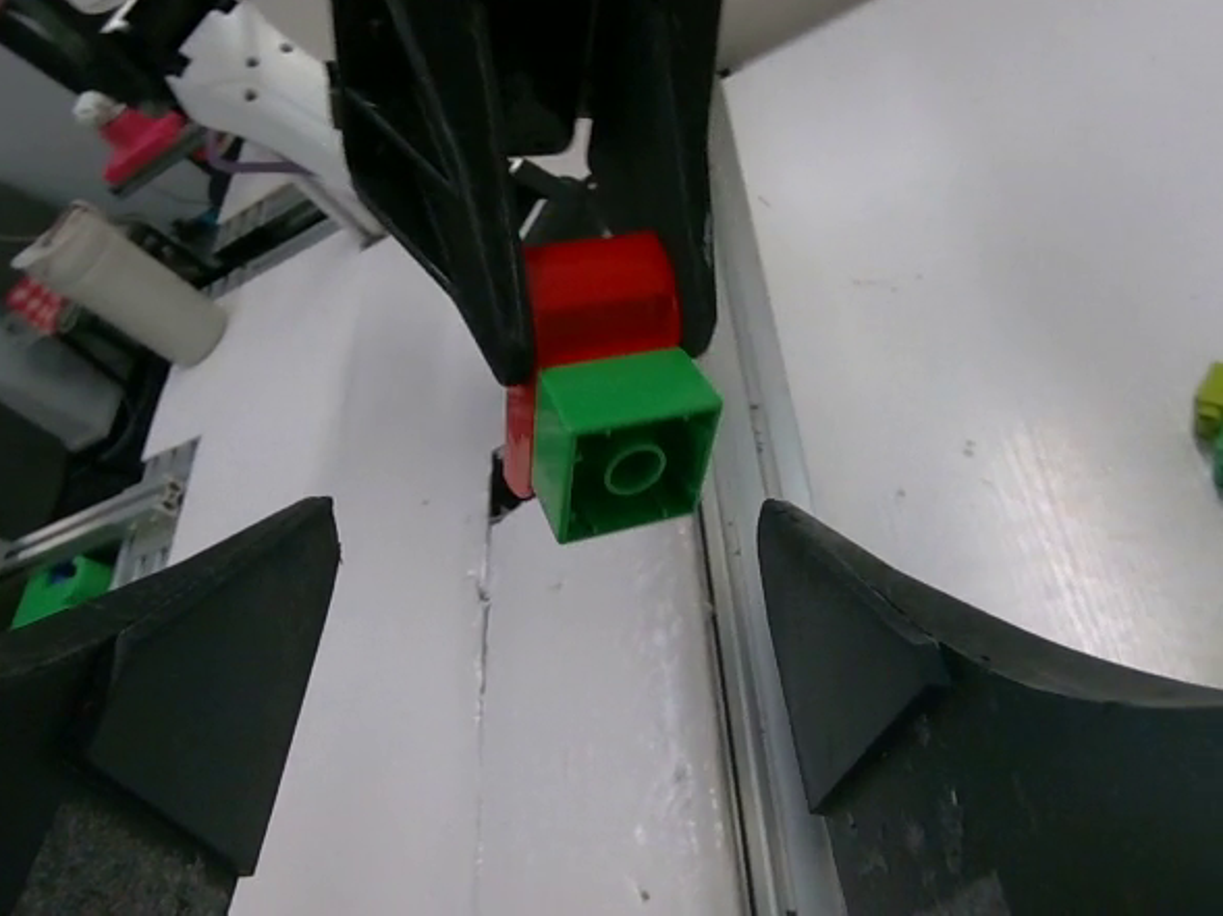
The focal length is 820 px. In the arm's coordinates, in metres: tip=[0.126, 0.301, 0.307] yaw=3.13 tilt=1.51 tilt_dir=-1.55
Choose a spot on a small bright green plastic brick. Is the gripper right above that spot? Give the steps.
Small bright green plastic brick: pixel (626, 422)
Going straight down, the gripper lands at: (589, 552)
Error right in the image ≈ 0.018 m
Error up in the image ≈ 0.012 m
Image right, in the arm's axes = (cos(yaw), sin(yaw)) = (cos(3.13), sin(3.13)) = (-1.000, 0.012)
Image up, in the arm's axes = (-sin(yaw), cos(yaw)) = (-0.012, -1.000)
Move = error right × image right + error up × image up = 0.018 × (-1.000, 0.012) + 0.012 × (-0.012, -1.000) = (-0.018, -0.012) m
Goal = tip + move = (0.126, 0.301) + (-0.018, -0.012) = (0.108, 0.289) m
Distance to move = √((-0.018)² + (-0.012)²) = 0.022 m
Lined up (within 0.02 m)? 0.022 ≥ 0.02, so no
